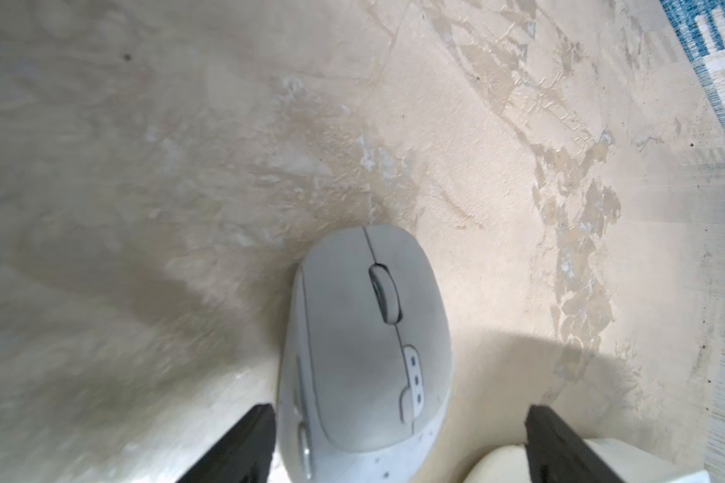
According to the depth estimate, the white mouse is 9 cm from the camera.
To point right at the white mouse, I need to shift 1 cm to the left and 2 cm up.
